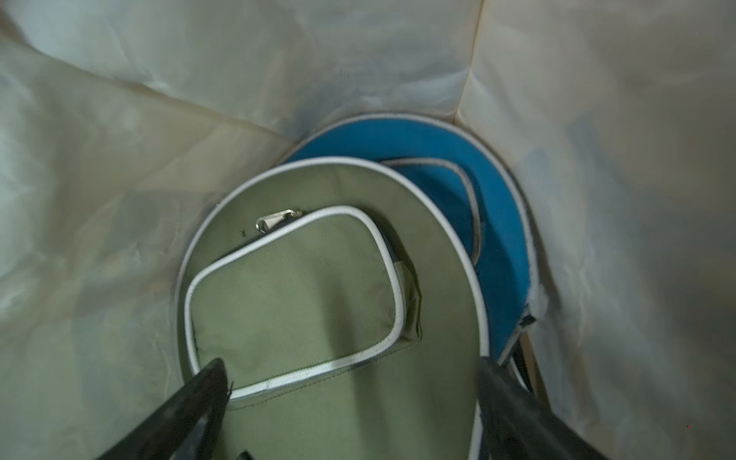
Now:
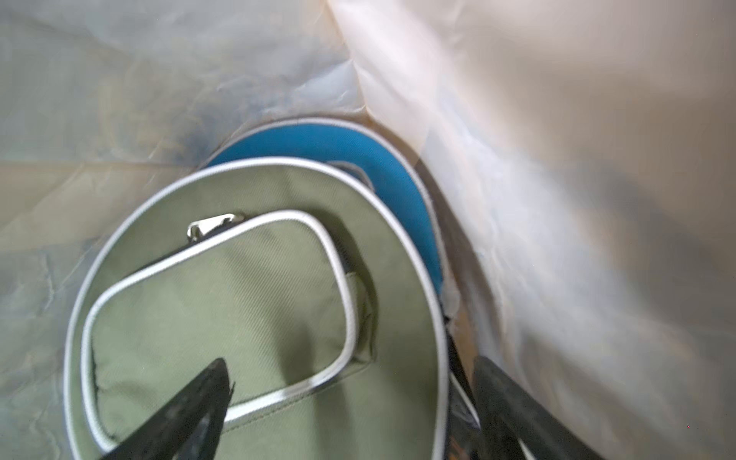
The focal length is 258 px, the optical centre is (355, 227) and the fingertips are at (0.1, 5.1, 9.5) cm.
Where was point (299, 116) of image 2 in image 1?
[396, 111]
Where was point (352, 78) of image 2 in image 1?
[460, 85]
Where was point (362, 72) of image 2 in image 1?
[474, 83]
